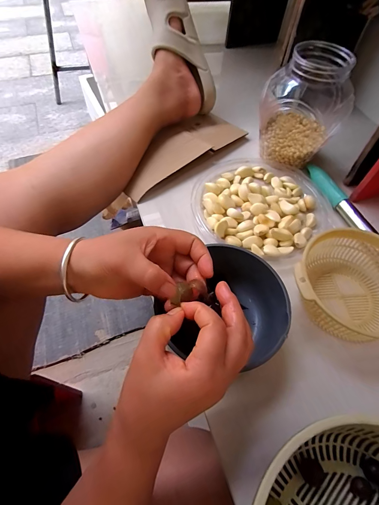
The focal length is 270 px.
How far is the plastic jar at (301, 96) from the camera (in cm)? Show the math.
Endpoints: (347, 49), (260, 156)
Real span ≈ 24.7 cm
Span in pixels = √((347 - 260)² + (156 - 49)²) = 138 px
Depth = focal length × real span / span in pixels = 270 × 24.7 / 138 = 48.3 cm
